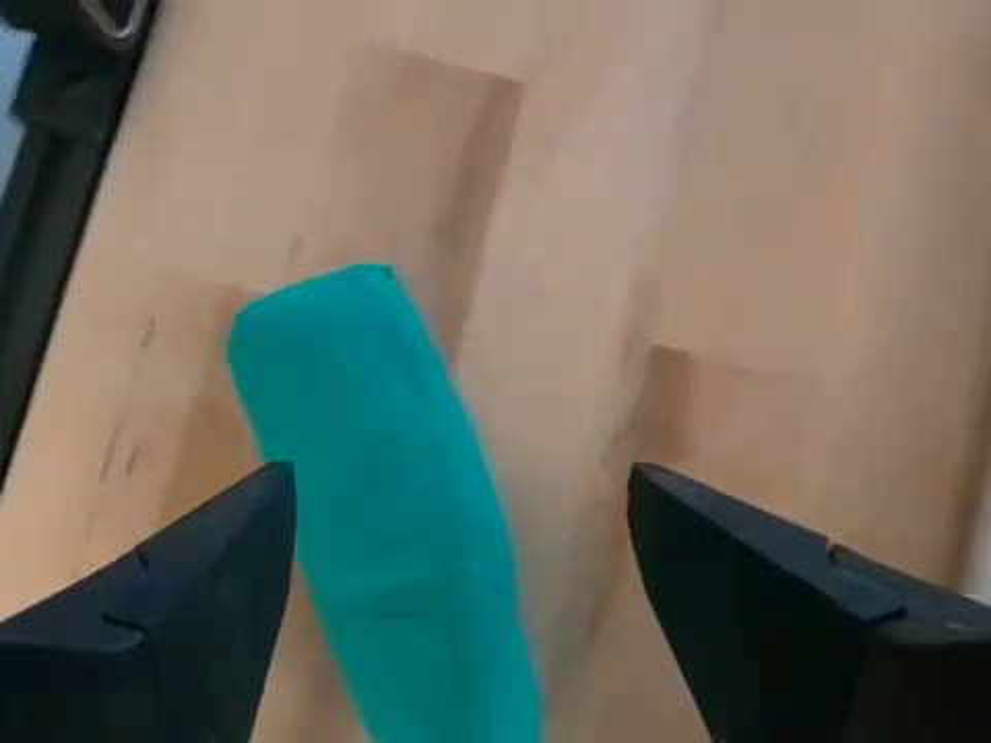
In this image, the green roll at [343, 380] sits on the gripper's left.
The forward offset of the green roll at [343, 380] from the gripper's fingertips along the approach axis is 3.5 cm.
